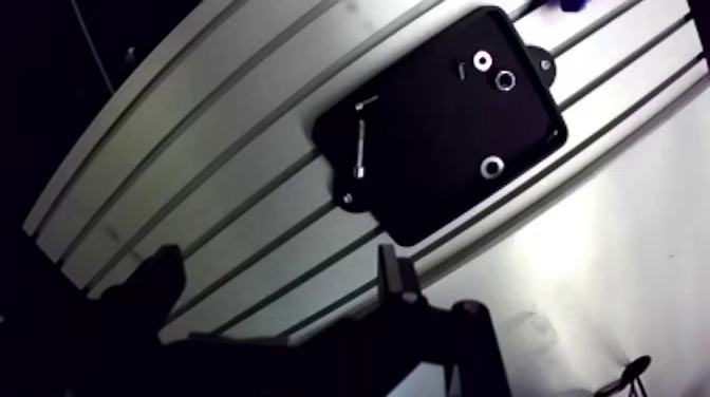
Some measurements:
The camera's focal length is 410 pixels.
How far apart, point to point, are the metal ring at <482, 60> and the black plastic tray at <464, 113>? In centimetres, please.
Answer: Approx. 5.1 centimetres
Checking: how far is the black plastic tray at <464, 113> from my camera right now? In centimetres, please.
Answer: Approx. 34.5 centimetres
